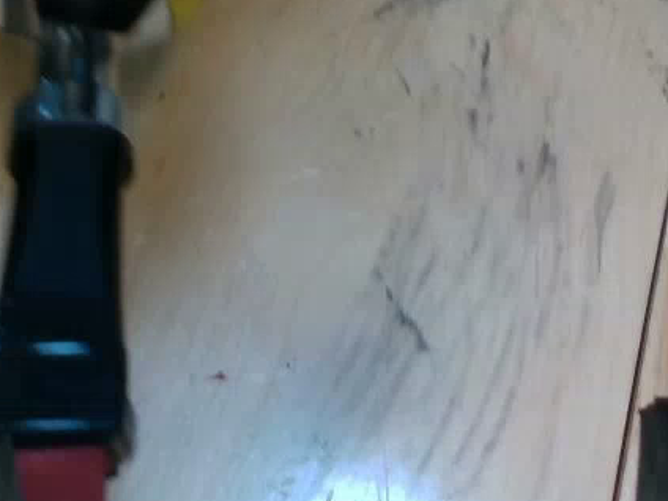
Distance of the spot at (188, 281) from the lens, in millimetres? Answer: 303
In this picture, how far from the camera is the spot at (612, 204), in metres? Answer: 0.328
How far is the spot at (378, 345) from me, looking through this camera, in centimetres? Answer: 30.0
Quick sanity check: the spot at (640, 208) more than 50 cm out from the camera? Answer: No.
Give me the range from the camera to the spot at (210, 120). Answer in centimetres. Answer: 32.8
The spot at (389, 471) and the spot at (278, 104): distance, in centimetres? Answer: 13.2
